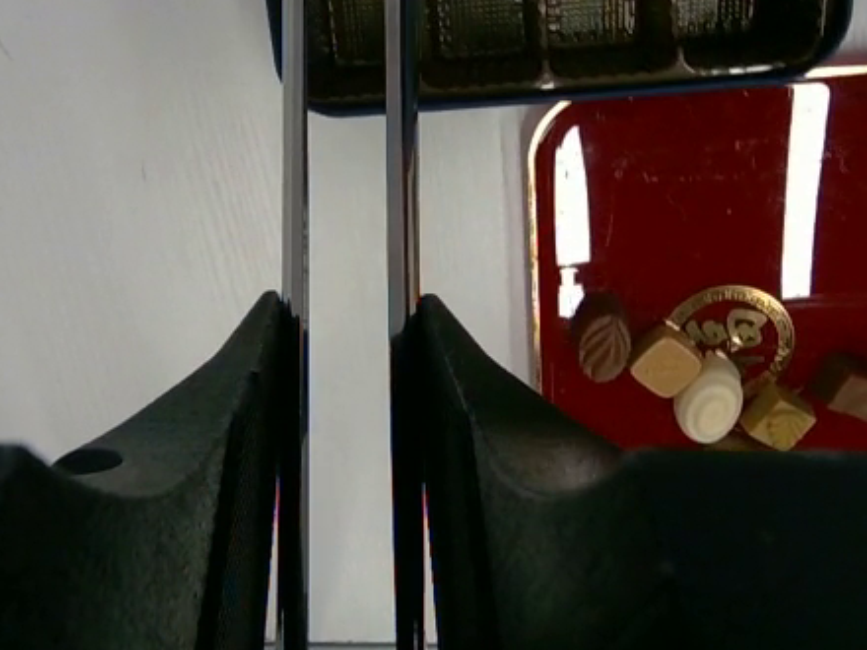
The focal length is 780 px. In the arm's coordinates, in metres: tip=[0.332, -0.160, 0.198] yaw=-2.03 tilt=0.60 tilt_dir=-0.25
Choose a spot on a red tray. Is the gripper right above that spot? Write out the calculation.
Red tray: at (820, 205)
Going straight down, the gripper lands at: (416, 140)
Error right in the picture ≈ 0.161 m
Error up in the picture ≈ -0.022 m
Picture right, in the arm's axes = (cos(yaw), sin(yaw)) = (cos(-2.03), sin(-2.03)) = (-0.443, -0.896)
Picture up, in the arm's axes = (-sin(yaw), cos(yaw)) = (0.896, -0.443)
Move = error right × picture right + error up × picture up = 0.161 × (-0.443, -0.896) + (-0.022) × (0.896, -0.443) = (-0.091, -0.135) m
New position = tip + move = (0.332, -0.160) + (-0.091, -0.135) = (0.241, -0.295) m
Length of the move = √((-0.091)² + (-0.135)²) = 0.163 m
Lined up (within 0.02 m)? 0.163 ≥ 0.02, so no
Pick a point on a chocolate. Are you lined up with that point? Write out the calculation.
Chocolate: at (600, 327)
Going straight down, the gripper lands at: (416, 140)
Error right in the picture ≈ 0.078 m
Error up in the picture ≈ -0.075 m
Picture right, in the arm's axes = (cos(yaw), sin(yaw)) = (cos(-2.03), sin(-2.03)) = (-0.443, -0.896)
Picture up, in the arm's axes = (-sin(yaw), cos(yaw)) = (0.896, -0.443)
Move = error right × picture right + error up × picture up = 0.078 × (-0.443, -0.896) + (-0.075) × (0.896, -0.443) = (-0.102, -0.037) m
New position = tip + move = (0.332, -0.160) + (-0.102, -0.037) = (0.230, -0.197) m
Length of the move = √((-0.102)² + (-0.037)²) = 0.109 m
Lined up (within 0.02 m)? 0.109 ≥ 0.02, so no
